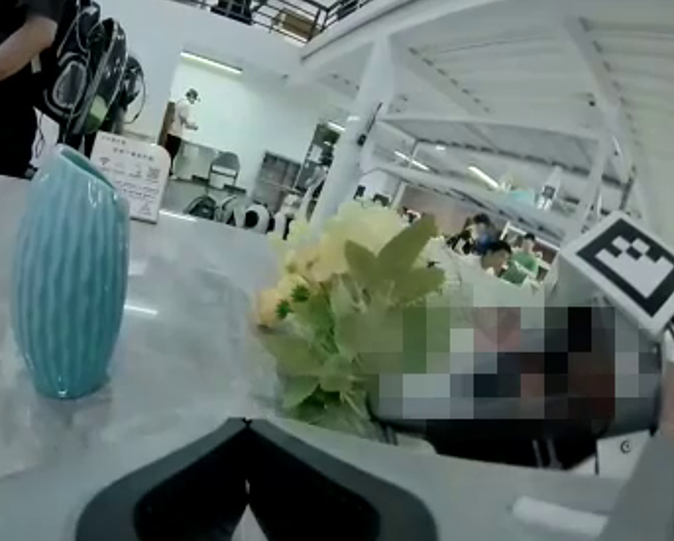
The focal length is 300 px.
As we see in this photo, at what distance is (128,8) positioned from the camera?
1.966 meters

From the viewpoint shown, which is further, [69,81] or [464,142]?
[464,142]

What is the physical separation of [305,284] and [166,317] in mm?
119

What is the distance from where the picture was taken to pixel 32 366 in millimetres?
87

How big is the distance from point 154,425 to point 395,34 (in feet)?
10.778

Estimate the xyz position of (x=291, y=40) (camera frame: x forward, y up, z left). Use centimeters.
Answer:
(434.7, 393.6, 54.2)

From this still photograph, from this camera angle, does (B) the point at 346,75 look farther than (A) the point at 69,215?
Yes

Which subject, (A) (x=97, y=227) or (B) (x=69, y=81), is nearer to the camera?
(A) (x=97, y=227)

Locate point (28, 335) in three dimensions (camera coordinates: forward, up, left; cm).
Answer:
(8.0, -2.9, 12.6)

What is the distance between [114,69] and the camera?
667mm

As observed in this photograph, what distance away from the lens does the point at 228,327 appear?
0.244m

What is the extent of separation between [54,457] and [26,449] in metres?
0.014

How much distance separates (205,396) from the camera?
0.165m

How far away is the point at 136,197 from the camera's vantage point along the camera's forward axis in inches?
14.14

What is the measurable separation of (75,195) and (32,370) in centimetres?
9.3

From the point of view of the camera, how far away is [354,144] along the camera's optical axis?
8.879 ft

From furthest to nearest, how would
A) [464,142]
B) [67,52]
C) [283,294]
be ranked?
[464,142] > [67,52] > [283,294]

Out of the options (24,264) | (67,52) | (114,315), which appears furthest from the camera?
(67,52)

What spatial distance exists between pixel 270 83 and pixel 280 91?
0.770ft

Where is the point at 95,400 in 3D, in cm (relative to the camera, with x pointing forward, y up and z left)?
(11.7, -7.3, 12.6)

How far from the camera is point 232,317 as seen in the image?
26.1cm

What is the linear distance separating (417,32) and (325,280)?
306.6cm

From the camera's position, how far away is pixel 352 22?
9.496 feet
